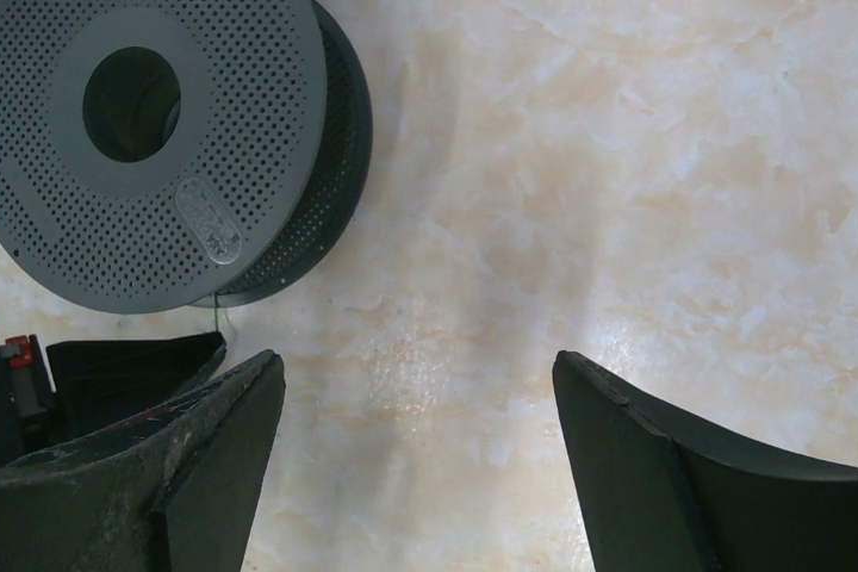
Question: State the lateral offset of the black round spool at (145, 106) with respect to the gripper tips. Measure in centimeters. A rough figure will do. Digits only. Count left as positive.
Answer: 16

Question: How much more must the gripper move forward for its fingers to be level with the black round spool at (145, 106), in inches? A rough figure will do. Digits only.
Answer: 7

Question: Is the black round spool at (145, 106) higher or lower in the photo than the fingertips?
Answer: higher

